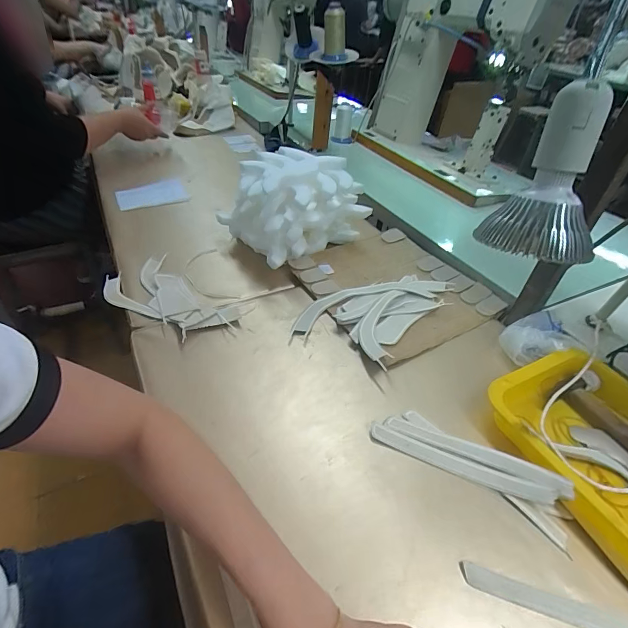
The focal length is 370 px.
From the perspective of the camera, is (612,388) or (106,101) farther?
(106,101)

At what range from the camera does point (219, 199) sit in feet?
3.01

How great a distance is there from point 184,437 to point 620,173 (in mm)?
544

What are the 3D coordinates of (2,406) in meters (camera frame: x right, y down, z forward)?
(-0.187, 0.055, 0.224)

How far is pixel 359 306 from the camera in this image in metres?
0.59

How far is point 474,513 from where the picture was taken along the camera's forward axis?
0.38m

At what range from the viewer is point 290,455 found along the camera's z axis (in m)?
0.41

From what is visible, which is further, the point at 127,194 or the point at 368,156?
the point at 368,156

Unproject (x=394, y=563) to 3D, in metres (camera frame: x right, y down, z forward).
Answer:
(0.073, 0.228, 0.341)

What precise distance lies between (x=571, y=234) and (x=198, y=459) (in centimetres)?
34.5

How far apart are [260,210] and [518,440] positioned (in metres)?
0.50

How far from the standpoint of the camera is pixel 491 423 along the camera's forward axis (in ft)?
1.50

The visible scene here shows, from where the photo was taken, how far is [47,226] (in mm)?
939

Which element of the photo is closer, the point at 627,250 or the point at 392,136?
the point at 627,250

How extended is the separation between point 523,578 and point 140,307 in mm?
569

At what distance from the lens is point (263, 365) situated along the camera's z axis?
0.50m

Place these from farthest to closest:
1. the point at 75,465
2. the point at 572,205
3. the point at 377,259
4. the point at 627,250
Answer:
1. the point at 75,465
2. the point at 627,250
3. the point at 377,259
4. the point at 572,205

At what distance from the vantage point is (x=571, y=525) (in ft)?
1.23

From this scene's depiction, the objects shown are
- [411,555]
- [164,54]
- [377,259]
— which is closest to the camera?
[411,555]

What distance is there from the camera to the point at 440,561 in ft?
1.13

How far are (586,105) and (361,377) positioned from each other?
35.7 cm

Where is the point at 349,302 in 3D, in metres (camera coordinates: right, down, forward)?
(0.056, -0.018, 0.593)

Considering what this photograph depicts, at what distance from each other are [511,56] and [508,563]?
0.94 metres
